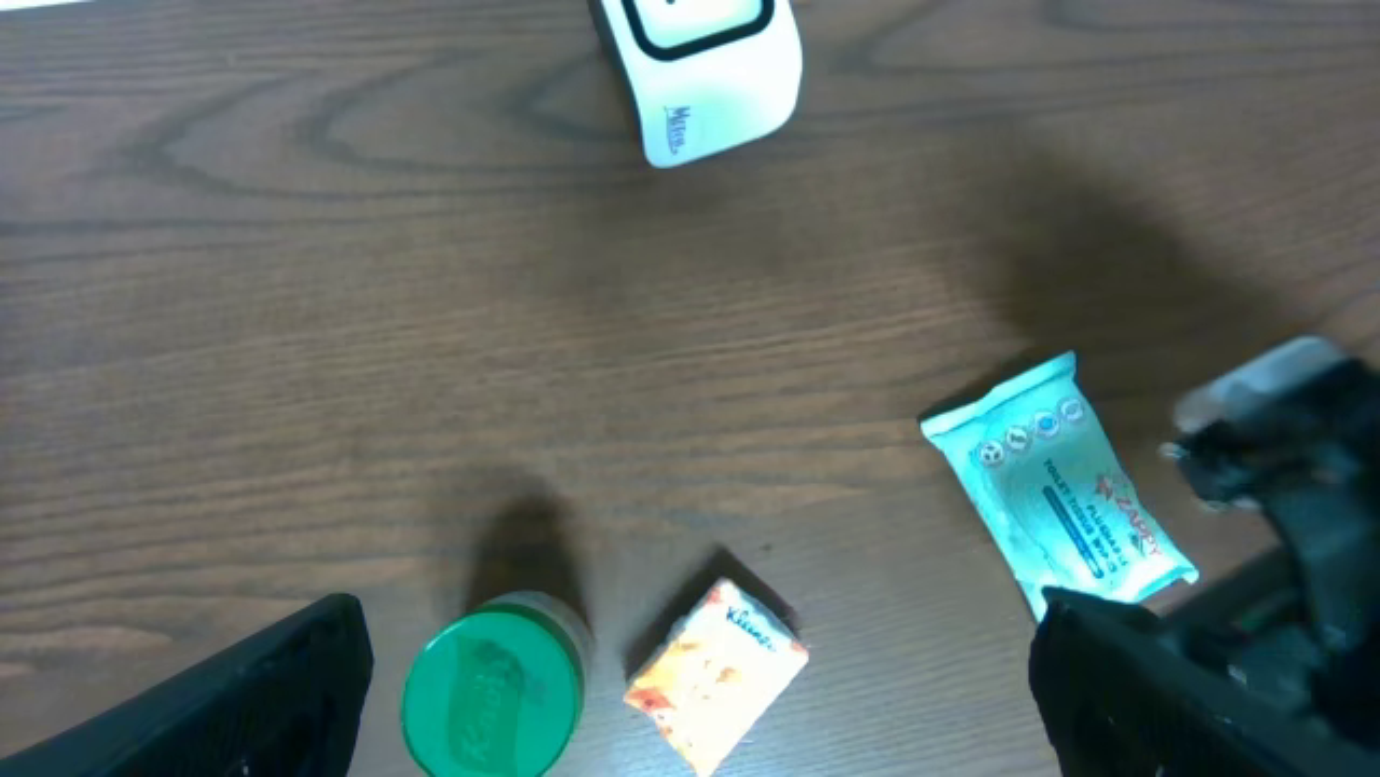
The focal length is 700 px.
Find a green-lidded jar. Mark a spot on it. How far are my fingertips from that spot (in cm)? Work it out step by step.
Where the fingertips would meet: at (689, 637), depth ≈ 9.5 cm
Green-lidded jar: at (501, 670), depth ≈ 25.9 cm
Forward = object depth - fingertip depth = 25.9 - 9.5 = 16.4 cm
Right of the fingertips ≈ -7.1 cm
Down from the fingertips ≈ 7.0 cm
Total distance = √(forward² + right² + down²) = √(16.4² + (-7.1)² + 7.0²) = 19.2 cm
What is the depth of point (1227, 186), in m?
0.415
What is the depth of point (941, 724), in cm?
34.7
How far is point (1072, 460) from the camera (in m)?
0.346
